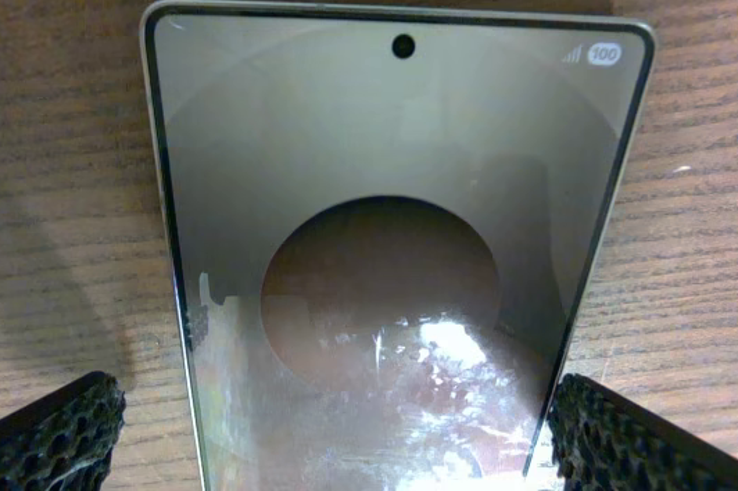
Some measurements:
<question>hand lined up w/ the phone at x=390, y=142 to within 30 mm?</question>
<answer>No</answer>
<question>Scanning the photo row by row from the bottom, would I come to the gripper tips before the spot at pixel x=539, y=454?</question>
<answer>No</answer>
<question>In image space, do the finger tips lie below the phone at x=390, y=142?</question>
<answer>Yes</answer>
